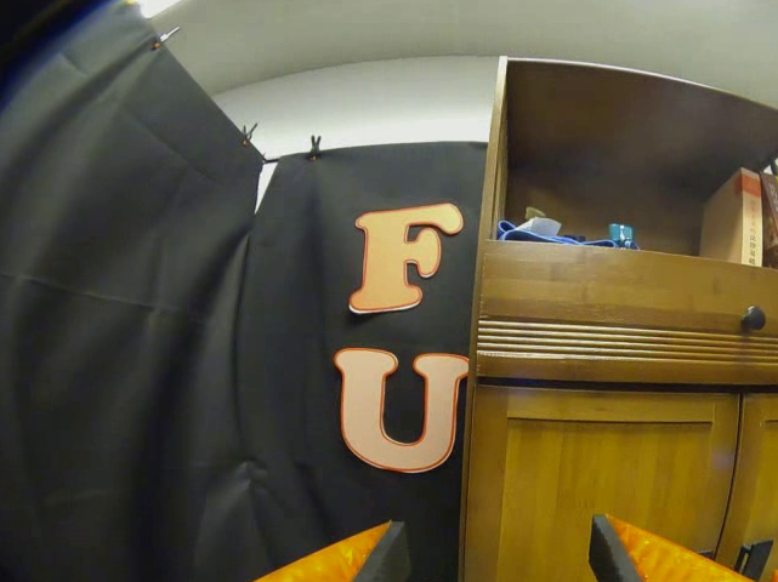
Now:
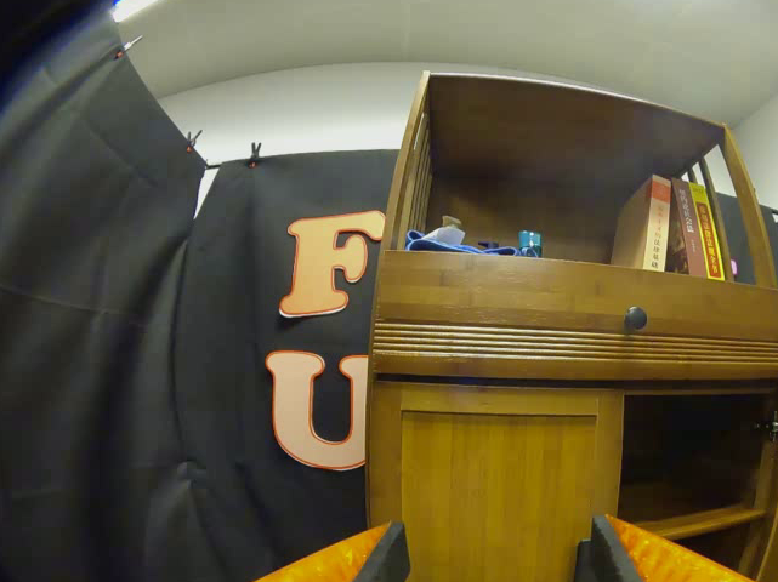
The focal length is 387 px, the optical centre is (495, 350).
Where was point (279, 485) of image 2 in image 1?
[344, 487]
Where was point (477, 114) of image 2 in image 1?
[556, 102]
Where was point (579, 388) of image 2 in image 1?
[695, 393]
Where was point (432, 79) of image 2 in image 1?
[510, 64]
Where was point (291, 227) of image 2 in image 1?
[359, 220]
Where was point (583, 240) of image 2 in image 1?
[667, 236]
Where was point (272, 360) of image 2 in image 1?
[341, 358]
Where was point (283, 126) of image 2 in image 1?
[341, 120]
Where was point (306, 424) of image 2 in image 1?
[376, 425]
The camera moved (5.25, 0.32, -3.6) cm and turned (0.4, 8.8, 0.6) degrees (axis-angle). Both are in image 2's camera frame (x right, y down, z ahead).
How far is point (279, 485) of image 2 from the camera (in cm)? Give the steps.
Same point in image 1: (344, 487)
Lens distortion: too large to triangulate
Depth ≈ 78.2 cm
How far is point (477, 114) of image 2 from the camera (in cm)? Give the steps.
Same point in image 1: (556, 102)
Lens distortion: too large to triangulate
Depth ≈ 62.2 cm
